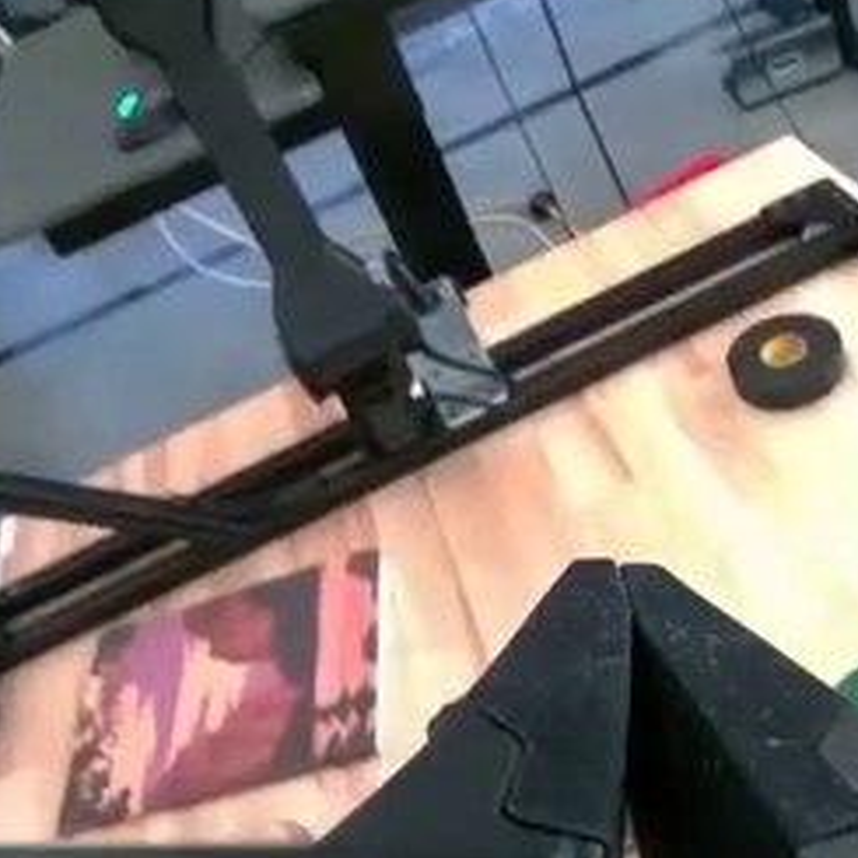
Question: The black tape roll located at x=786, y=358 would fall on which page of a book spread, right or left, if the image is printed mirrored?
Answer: left

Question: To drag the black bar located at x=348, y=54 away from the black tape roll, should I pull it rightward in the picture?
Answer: no

